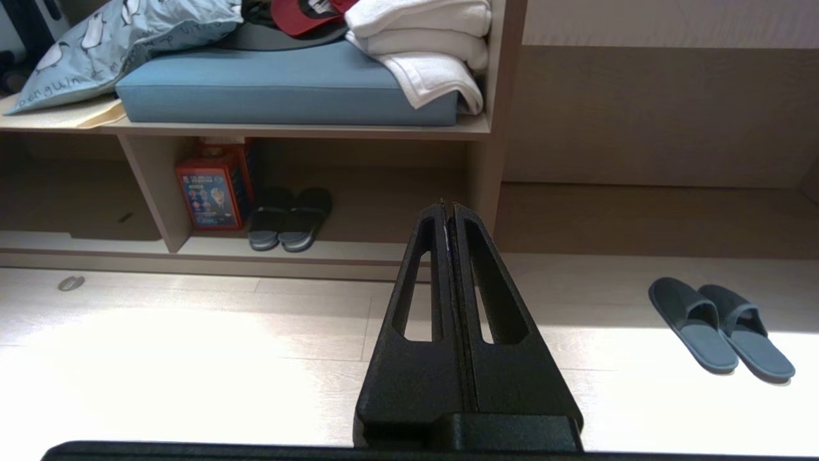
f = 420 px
Question: How long would the slipper at (686, 309) be if I held it up to a ruler?
Answer: 26.3 cm

Question: What depth would a depth sensor at the camera report for the slipper at (686, 309)?
Answer: 97.4 cm

Question: Would a ruler show the slipper at (686, 309) as wider than 20 cm?
Answer: nope

